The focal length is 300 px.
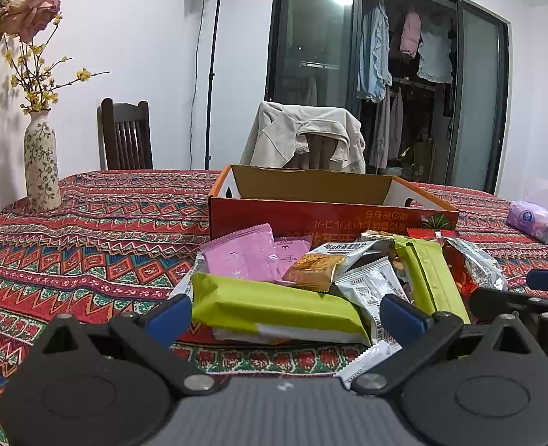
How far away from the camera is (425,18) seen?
2.310 metres

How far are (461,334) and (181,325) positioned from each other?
111 mm

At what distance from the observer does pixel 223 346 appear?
20.6cm

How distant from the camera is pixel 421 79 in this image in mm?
2914

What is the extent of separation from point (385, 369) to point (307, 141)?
53.49 inches

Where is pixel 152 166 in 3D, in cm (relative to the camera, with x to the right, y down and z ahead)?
(-55.0, -25.2, 124.0)

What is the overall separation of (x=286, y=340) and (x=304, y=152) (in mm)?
1217

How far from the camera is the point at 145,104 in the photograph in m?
1.145

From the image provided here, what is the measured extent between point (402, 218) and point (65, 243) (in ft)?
1.467

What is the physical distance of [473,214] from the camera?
59.7cm

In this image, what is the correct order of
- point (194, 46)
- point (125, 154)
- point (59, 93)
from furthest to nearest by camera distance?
point (194, 46) > point (125, 154) > point (59, 93)

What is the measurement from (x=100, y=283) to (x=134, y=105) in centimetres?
103.6

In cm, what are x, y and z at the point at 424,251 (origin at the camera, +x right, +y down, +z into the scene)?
(14.7, 2.8, 26.1)

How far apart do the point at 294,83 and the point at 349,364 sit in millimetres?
2209

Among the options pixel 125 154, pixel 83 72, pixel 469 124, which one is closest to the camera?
pixel 83 72

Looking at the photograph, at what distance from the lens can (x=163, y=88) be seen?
53.39 inches

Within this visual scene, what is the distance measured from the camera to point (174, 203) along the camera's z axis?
52.1 centimetres

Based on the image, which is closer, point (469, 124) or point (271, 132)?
point (271, 132)

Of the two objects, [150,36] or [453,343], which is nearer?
[453,343]

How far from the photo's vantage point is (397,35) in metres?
2.369

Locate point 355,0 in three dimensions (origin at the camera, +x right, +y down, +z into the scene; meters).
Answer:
(0.619, -1.741, 1.771)

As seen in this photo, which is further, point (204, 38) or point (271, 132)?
point (204, 38)

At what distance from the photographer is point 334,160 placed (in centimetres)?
135.0
